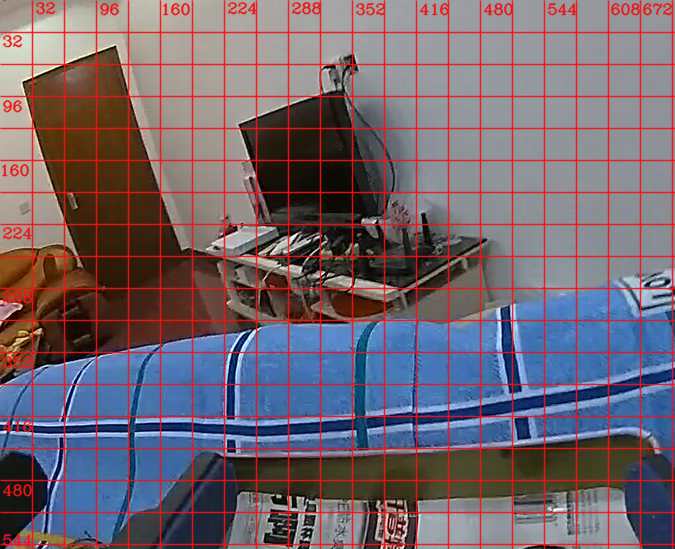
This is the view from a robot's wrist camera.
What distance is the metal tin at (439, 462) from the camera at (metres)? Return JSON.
{"answer_m": 0.19}

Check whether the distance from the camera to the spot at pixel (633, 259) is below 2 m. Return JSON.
{"answer": true}

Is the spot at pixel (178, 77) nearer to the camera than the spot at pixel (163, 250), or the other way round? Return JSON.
{"answer": "spot at pixel (178, 77)"}

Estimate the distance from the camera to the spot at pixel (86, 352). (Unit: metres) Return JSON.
{"answer_m": 3.09}

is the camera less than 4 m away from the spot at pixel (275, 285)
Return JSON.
{"answer": true}

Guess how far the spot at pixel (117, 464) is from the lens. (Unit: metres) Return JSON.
{"answer_m": 0.29}

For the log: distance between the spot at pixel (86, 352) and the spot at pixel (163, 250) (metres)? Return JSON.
{"answer_m": 1.55}

